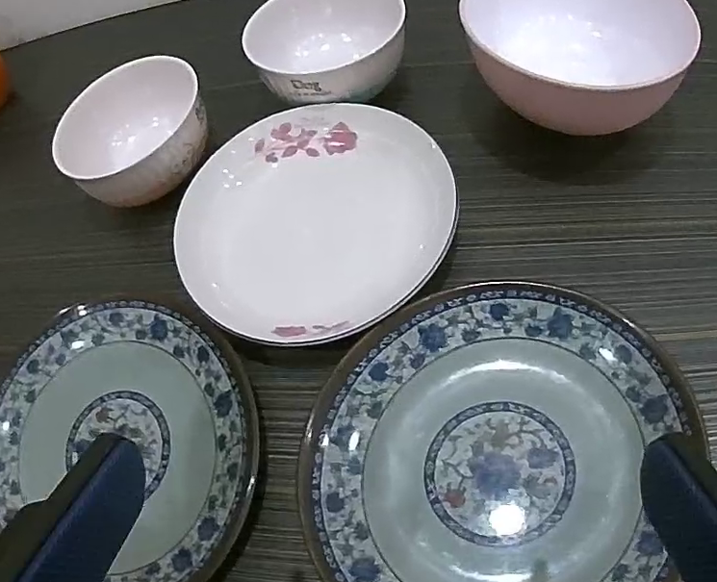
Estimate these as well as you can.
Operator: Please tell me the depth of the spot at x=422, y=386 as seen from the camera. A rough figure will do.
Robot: about 12 inches
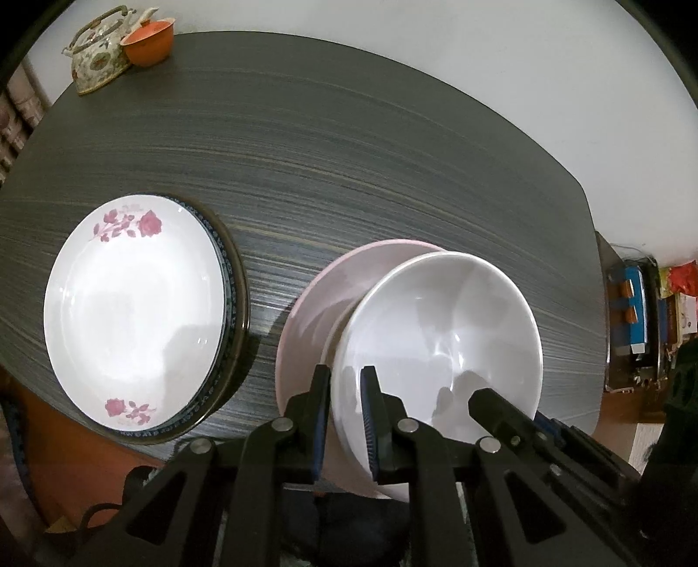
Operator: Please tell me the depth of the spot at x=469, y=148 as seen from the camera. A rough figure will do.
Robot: about 12 inches
